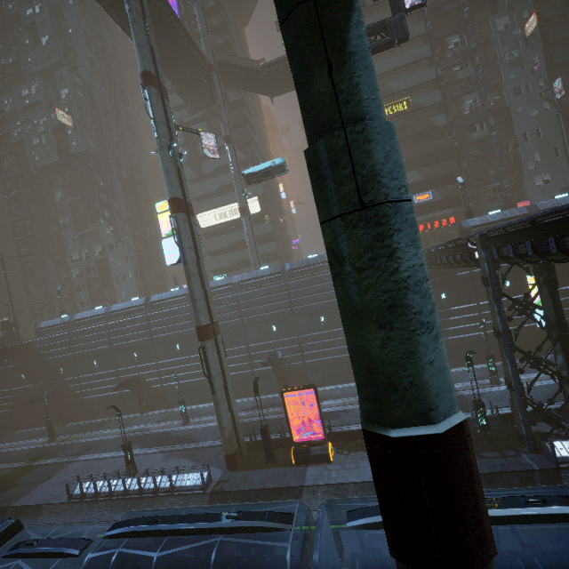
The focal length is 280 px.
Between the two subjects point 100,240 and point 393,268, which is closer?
point 393,268

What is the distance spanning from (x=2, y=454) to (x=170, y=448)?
23.6 m

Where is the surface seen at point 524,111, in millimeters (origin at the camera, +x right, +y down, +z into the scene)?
(31029, -22394, 36844)

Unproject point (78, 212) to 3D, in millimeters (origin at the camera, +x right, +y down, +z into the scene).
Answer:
(-39925, -13883, 55188)

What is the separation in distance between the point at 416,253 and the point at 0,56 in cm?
9004

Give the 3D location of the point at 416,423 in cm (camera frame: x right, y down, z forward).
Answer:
(102, 108, 220)

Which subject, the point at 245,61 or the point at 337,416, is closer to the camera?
the point at 337,416

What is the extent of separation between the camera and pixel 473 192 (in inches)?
1515

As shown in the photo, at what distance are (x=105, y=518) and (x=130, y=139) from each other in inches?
2518

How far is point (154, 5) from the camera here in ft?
91.5

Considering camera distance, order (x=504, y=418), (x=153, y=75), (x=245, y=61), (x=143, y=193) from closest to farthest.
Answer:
(x=504, y=418) → (x=153, y=75) → (x=245, y=61) → (x=143, y=193)

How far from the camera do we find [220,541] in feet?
32.6

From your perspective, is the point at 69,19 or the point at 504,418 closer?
the point at 504,418

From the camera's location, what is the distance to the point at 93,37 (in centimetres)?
5725

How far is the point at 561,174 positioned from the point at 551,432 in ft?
122

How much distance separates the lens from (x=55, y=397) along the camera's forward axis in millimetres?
36938

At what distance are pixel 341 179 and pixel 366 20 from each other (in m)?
50.1

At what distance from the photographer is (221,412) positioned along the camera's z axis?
1950 centimetres

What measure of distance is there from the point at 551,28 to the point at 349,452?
5770cm

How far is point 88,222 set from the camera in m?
54.8

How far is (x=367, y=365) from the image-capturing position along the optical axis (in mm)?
2320

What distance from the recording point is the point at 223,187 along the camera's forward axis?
148 ft

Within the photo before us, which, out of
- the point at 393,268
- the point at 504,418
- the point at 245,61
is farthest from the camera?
the point at 245,61
